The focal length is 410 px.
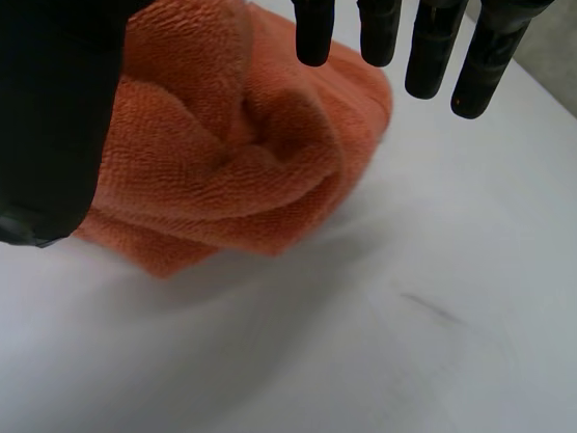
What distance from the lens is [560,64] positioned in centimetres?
57.5

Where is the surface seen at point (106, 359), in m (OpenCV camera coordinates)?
(-0.070, 0.055, 0.160)

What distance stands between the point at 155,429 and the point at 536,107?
57.3 centimetres

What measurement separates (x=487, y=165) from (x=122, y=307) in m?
0.33

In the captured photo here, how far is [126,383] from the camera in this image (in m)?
0.16

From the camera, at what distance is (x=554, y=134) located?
0.49 m

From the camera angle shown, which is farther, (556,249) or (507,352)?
(556,249)

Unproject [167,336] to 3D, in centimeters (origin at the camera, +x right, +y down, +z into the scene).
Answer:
(-5.0, 5.0, 17.2)

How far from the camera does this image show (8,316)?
0.15 meters

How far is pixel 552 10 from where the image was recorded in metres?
0.56

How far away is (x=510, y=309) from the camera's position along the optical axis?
0.863 feet

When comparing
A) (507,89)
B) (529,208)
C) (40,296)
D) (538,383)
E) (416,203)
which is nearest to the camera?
(40,296)

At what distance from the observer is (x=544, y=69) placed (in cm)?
59.2

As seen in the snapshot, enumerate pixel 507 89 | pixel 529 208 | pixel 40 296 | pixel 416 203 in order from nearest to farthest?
1. pixel 40 296
2. pixel 416 203
3. pixel 529 208
4. pixel 507 89

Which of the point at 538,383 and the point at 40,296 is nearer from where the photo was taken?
the point at 40,296

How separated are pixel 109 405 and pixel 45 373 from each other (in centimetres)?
2.6

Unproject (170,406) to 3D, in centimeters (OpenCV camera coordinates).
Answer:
(-4.5, 7.3, 15.9)

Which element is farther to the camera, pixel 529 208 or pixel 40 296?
pixel 529 208

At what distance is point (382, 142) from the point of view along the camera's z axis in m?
0.32

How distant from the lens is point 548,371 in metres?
0.24

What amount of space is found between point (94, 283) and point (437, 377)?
0.17m

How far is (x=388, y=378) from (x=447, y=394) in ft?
0.12

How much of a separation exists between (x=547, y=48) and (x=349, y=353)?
60.7 centimetres
